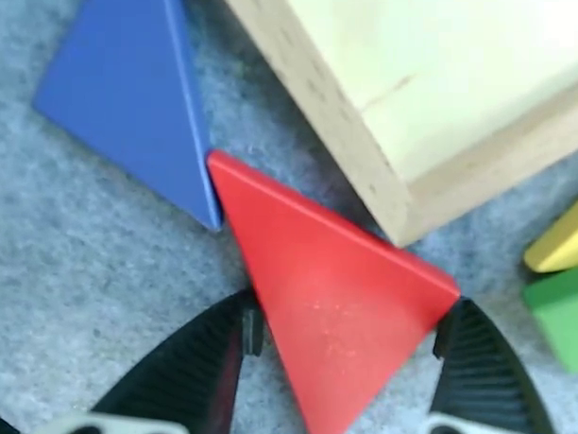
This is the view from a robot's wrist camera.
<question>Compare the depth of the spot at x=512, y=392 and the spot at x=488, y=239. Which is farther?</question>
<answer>spot at x=488, y=239</answer>
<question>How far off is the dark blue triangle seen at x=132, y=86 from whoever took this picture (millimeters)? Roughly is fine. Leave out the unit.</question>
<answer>83</answer>
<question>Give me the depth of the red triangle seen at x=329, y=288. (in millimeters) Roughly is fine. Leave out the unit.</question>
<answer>100</answer>
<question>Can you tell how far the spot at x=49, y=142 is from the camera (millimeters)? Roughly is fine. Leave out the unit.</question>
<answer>97</answer>
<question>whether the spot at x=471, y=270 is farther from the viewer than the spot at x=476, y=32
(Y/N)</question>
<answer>Y</answer>
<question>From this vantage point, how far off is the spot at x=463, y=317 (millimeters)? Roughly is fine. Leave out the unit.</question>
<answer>100</answer>
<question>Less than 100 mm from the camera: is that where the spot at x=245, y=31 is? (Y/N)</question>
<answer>Y</answer>
